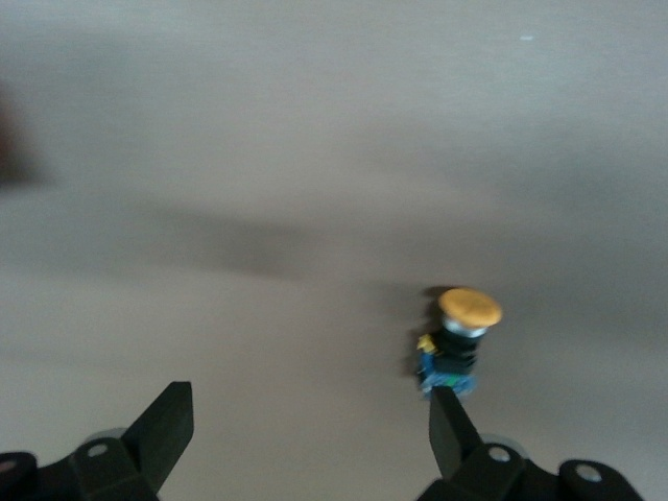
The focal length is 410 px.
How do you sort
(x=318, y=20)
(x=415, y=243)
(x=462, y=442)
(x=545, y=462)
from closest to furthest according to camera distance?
1. (x=462, y=442)
2. (x=318, y=20)
3. (x=415, y=243)
4. (x=545, y=462)

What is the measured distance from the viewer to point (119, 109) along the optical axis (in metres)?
0.230

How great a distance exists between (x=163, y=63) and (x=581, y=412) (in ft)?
1.317

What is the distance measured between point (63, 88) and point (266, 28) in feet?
0.391

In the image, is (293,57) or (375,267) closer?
(293,57)

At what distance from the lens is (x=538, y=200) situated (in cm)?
26.2

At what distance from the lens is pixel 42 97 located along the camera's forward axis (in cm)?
22.6

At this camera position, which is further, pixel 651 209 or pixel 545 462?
pixel 545 462

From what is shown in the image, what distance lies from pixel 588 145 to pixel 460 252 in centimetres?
10.1

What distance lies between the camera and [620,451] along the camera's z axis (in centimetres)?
35.7

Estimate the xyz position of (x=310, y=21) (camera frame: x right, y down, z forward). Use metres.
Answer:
(-0.014, -0.126, 0.216)

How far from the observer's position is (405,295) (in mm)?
286

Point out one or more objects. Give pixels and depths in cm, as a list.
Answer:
- button (471, 308): 26.4 cm

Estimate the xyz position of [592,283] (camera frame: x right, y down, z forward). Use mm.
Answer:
(183, 20, 287)

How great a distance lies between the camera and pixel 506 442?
13.65 inches

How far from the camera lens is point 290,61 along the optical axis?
22.4 centimetres

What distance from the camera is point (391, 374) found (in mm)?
313

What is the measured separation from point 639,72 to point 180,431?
29.9 cm
